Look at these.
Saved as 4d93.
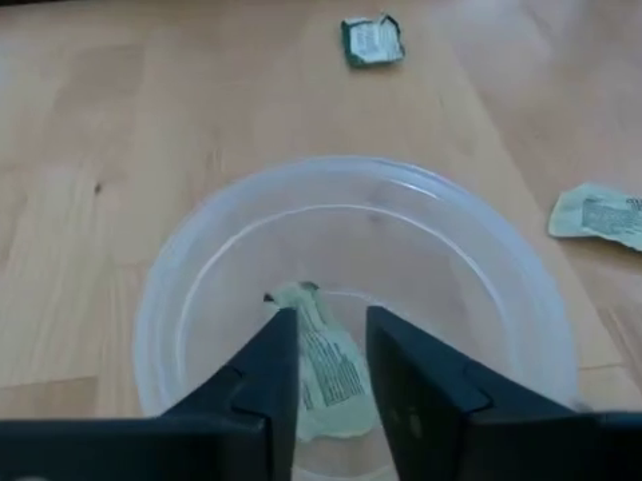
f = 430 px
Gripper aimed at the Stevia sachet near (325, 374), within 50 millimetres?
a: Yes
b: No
a

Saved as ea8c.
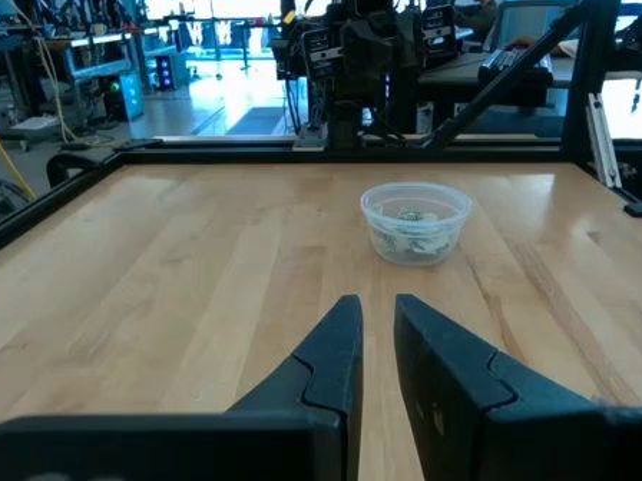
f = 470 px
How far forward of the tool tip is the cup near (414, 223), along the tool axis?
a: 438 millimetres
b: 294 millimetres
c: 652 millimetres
b

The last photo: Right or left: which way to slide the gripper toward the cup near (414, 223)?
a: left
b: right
b

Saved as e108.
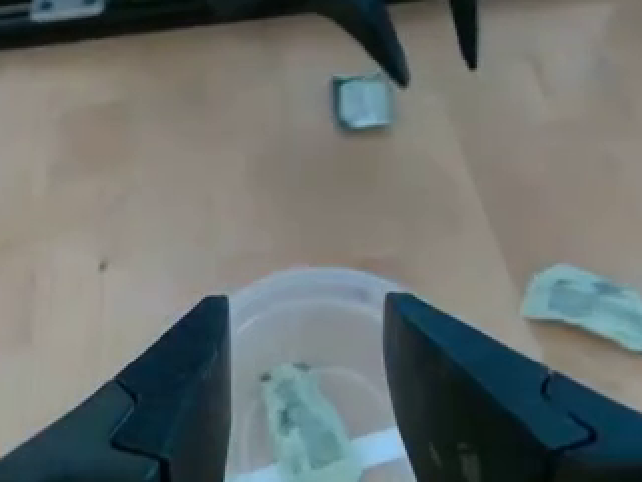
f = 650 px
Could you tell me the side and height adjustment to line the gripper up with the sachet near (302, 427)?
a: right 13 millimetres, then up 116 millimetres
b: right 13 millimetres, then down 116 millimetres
b

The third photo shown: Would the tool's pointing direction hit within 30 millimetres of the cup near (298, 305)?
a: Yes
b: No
b

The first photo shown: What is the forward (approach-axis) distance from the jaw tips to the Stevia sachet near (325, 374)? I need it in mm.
11 millimetres.

